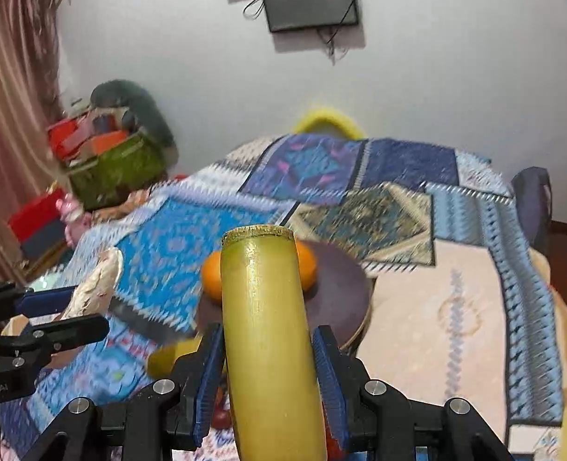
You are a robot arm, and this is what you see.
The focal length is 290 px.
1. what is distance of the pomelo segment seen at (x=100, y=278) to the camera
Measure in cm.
15.2 centimeters
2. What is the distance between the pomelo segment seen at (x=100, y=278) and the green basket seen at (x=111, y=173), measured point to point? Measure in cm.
141.8 centimeters
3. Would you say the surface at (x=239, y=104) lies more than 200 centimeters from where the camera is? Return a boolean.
false
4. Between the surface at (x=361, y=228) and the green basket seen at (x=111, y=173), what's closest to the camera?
the surface at (x=361, y=228)
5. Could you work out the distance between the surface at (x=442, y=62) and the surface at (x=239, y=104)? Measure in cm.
100.6 centimeters
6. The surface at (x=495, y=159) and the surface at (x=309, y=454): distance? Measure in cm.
152.8 centimeters
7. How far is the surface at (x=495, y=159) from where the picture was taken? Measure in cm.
110.7 centimeters
